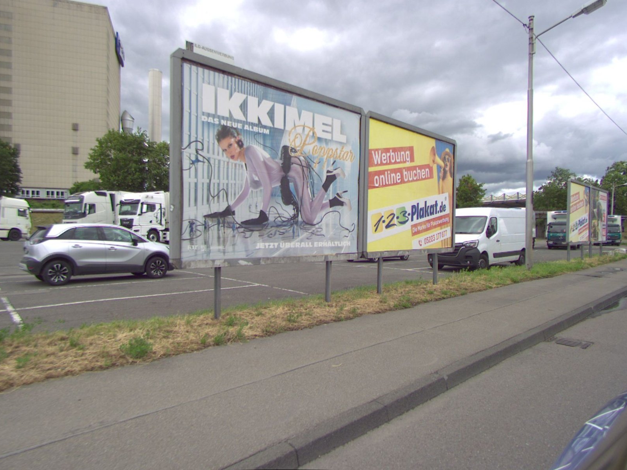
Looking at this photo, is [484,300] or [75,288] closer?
[484,300]

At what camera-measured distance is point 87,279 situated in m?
11.0

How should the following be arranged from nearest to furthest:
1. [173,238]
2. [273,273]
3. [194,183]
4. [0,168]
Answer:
[173,238] < [194,183] < [273,273] < [0,168]

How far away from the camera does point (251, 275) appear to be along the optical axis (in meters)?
12.4

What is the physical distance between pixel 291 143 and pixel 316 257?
6.15 ft

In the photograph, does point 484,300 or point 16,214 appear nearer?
point 484,300

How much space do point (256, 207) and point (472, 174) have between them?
8107 centimetres

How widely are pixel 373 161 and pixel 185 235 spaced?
4188 mm

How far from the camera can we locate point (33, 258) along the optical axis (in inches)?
358

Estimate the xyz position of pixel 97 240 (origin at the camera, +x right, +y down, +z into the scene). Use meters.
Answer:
(-5.85, 0.15, 10.16)

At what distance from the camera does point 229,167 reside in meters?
5.45

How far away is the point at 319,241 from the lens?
6.76 meters

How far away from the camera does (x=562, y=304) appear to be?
7.95 m

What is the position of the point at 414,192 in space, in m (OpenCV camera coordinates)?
(2.24, -0.93, 8.85)

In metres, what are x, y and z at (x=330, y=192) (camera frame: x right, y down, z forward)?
(0.28, -0.73, 6.91)

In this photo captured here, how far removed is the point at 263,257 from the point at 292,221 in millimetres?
815

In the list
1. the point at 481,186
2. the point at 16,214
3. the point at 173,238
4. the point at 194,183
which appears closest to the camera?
the point at 173,238

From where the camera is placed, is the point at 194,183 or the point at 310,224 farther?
the point at 310,224

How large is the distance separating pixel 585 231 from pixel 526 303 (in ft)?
45.8

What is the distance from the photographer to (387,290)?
8.48 metres

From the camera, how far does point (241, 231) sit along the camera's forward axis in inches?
223

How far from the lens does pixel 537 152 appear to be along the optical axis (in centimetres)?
1353

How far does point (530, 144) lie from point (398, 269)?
594 cm
